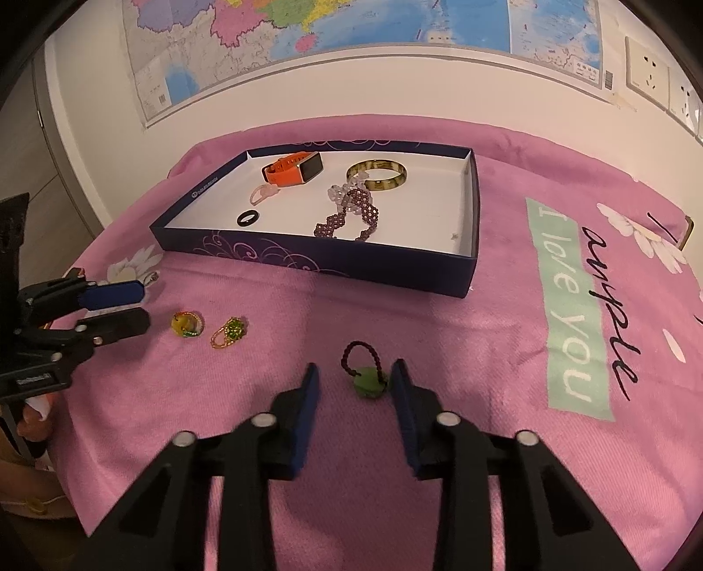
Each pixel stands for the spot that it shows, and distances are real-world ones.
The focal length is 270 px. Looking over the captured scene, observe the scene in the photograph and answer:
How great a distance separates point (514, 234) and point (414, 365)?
140mm

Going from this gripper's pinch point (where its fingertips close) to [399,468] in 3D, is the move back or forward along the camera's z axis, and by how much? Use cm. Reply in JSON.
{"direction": "back", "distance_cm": 3.1}

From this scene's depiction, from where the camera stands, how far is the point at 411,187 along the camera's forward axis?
0.776 ft

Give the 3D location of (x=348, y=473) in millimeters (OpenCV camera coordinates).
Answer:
(-2, 72, 99)

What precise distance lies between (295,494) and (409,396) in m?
0.07

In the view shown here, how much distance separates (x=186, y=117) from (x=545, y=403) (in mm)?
701

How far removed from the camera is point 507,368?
118 mm

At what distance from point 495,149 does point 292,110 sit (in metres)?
0.31

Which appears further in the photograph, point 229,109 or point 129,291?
point 229,109

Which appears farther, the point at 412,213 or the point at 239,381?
the point at 412,213

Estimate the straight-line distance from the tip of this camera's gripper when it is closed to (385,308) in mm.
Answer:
45

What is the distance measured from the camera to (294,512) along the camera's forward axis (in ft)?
0.29

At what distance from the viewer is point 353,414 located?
0.12 metres

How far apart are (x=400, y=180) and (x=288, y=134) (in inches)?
9.64

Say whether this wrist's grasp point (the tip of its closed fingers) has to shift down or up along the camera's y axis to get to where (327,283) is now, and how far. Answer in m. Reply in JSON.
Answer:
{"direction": "up", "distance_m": 0.049}

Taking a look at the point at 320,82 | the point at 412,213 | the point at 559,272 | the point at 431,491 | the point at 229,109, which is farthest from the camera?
the point at 229,109

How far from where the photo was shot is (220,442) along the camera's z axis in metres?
0.07

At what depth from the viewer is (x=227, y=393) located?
5.09 inches

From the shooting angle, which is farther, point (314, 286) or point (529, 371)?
point (314, 286)

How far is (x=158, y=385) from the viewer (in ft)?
0.44

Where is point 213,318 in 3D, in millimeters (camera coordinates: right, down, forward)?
(-95, 10, 166)

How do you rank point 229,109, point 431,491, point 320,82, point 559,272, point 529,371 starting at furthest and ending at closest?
point 229,109 → point 320,82 → point 559,272 → point 529,371 → point 431,491

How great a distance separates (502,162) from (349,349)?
271 mm

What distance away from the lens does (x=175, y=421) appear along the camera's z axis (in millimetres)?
119

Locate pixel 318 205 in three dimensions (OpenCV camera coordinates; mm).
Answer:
(-32, -90, 234)

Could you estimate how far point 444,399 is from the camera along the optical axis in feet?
0.38

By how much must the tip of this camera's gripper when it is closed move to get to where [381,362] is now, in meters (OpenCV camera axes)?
(0.013, -0.007, 0.002)
